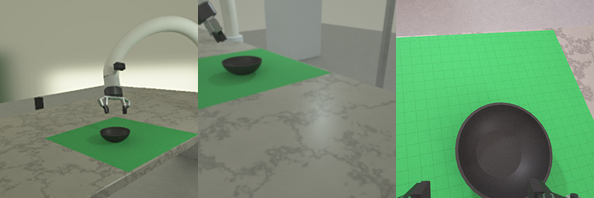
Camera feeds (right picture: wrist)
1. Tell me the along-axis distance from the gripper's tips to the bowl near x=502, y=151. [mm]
Approximately 95 mm.
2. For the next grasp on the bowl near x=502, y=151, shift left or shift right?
The answer is right.
